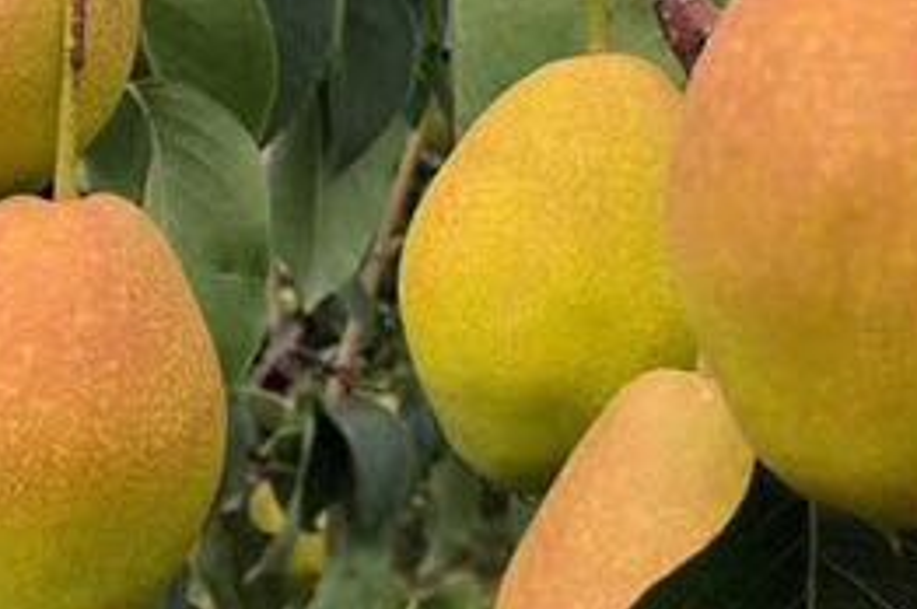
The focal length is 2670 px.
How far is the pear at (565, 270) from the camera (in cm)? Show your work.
Edge pixels: (540, 68), (540, 485)
Real span ~ 6.5 cm
Span in the image = 485 - 68 = 417 px
Distance = focal length * real span / span in the image = 2670 * 6.5 / 417 = 41.6 cm
